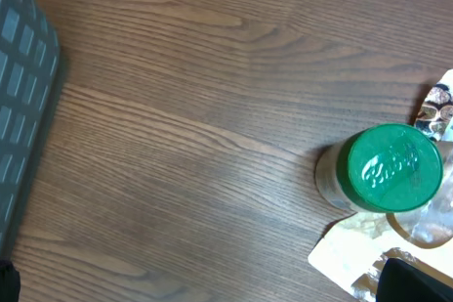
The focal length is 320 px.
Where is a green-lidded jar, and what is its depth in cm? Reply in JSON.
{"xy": [378, 174], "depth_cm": 22.5}
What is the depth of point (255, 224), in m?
0.314
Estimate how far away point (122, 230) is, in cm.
32.8
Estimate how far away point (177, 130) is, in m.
0.334
